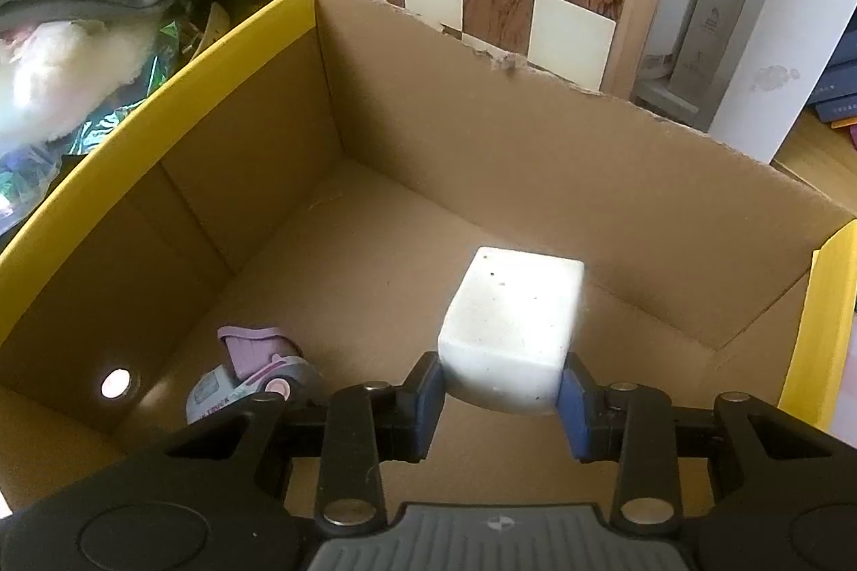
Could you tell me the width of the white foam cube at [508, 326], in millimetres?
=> 35
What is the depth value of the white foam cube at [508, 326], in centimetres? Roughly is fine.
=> 14
